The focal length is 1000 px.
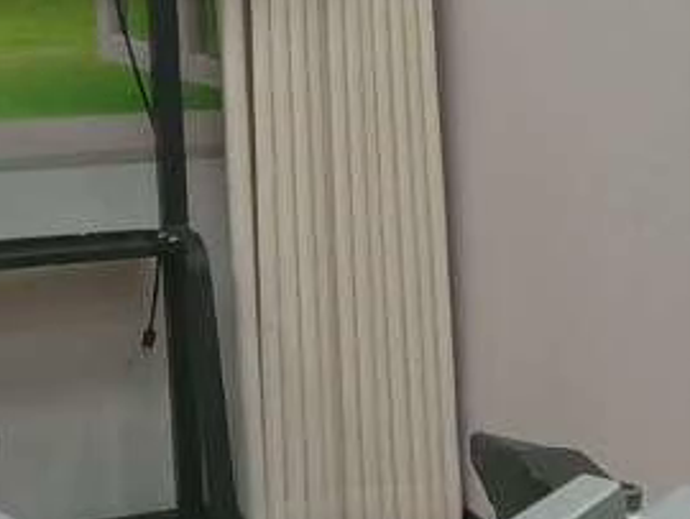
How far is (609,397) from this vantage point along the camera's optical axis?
1437 mm

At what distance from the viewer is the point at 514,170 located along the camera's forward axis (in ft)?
5.176

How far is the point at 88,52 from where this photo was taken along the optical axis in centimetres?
160.0

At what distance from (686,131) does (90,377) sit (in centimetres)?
99.8

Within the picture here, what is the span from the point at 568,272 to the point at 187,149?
64.7 cm

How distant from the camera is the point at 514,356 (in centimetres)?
163.8

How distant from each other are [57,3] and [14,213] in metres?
0.352

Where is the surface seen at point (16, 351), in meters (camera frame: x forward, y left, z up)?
(1.618, 0.548, -0.156)

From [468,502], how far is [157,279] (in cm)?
64.7

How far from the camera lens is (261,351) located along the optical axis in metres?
1.632

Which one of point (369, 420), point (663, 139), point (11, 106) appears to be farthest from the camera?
point (369, 420)

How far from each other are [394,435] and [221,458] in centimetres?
37.3

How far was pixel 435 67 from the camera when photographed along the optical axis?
5.580 ft

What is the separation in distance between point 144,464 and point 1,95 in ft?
2.228

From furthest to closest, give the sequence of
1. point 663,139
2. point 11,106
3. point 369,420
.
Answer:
point 369,420 > point 11,106 > point 663,139

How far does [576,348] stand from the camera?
149.1cm

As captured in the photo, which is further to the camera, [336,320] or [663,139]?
[336,320]

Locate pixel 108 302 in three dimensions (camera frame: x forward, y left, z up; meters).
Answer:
(1.666, 0.402, -0.075)

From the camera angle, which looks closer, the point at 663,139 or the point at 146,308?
the point at 663,139

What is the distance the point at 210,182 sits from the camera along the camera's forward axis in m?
1.706

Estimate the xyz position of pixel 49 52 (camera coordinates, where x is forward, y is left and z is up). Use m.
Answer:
(1.576, 0.482, 0.339)

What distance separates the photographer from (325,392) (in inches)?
66.05

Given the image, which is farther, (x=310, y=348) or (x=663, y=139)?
(x=310, y=348)
